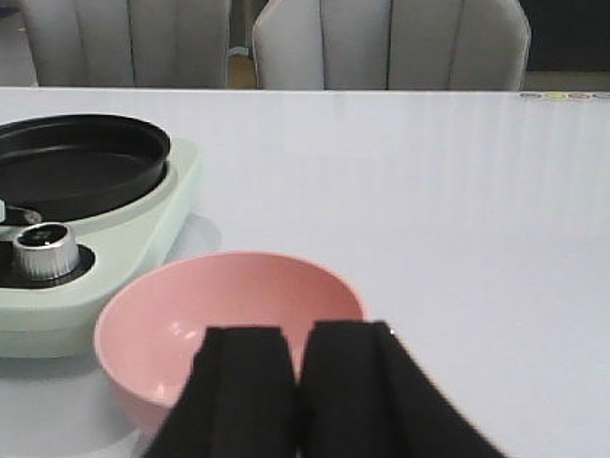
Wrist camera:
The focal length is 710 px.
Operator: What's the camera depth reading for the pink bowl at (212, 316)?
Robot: 0.40m.
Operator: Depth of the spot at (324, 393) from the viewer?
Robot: Maybe 0.10m.
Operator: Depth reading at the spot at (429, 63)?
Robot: I'd estimate 1.29m.
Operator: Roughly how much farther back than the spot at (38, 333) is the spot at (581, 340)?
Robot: Estimated 0.06m.
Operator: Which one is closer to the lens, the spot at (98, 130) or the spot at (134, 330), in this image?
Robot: I'd say the spot at (134, 330).
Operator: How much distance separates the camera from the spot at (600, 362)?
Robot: The depth is 0.42m.
